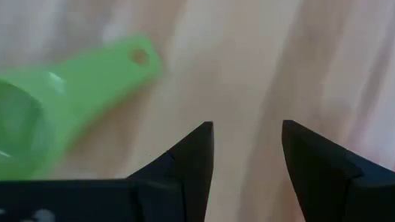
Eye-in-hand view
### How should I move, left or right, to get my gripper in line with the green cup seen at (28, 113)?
Left for the green cup seen at (28, 113).

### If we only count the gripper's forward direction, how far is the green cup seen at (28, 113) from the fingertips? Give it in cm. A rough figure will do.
Roughly 5 centimeters ahead of the tips.

